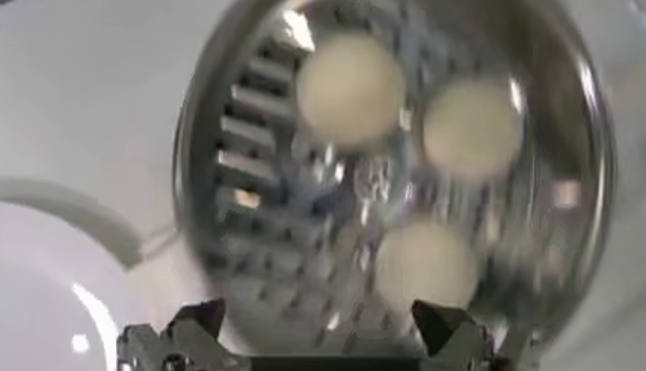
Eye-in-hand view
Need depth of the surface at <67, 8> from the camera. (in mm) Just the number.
428

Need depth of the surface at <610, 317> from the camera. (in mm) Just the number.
625

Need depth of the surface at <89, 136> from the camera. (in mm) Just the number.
434

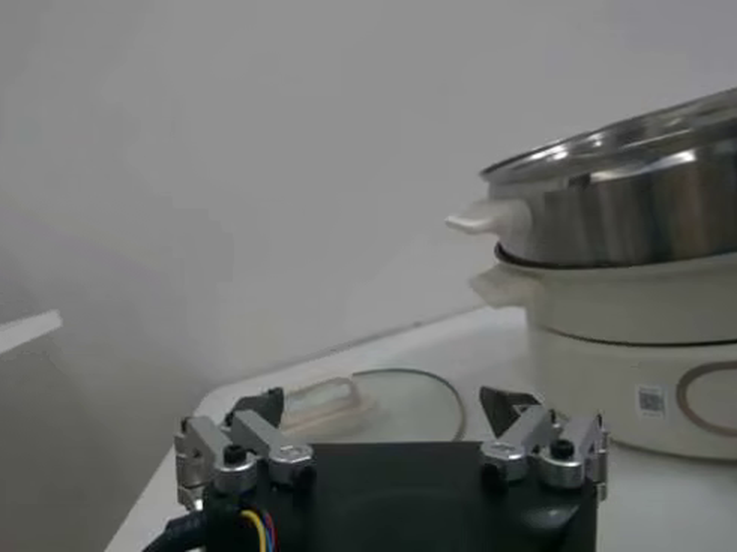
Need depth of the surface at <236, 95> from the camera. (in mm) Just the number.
686

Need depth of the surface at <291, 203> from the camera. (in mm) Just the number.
724

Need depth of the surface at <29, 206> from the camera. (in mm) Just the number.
697

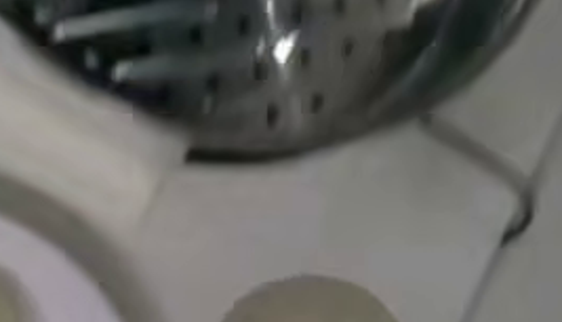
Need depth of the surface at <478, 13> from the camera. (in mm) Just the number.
358

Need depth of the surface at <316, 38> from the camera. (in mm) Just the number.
379

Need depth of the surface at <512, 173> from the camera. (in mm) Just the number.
597

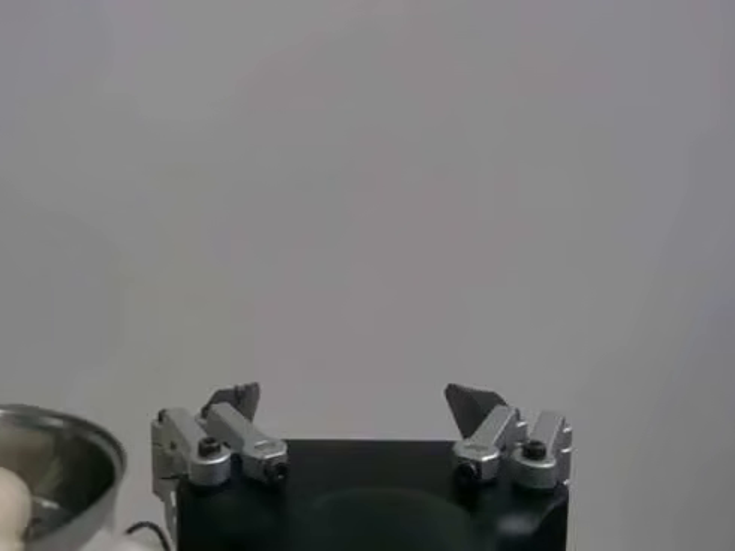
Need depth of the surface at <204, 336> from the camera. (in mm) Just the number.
576

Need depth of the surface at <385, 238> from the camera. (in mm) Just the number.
547

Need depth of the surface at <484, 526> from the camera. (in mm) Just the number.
131

